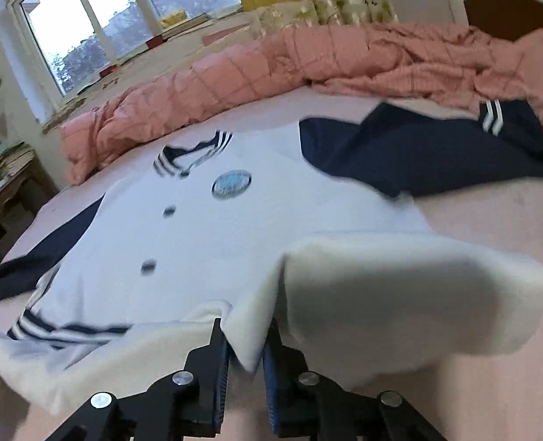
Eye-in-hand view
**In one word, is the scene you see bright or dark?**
Bright

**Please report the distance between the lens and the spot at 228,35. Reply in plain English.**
Around 900 millimeters.

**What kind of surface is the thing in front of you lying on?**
It is lying on a bed with a pale pinkish sheet.

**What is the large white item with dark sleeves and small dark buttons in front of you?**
A varsity-style jacket

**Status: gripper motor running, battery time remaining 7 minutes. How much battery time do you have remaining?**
7 minutes

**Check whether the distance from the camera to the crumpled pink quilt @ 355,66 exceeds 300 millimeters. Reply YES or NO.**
YES.

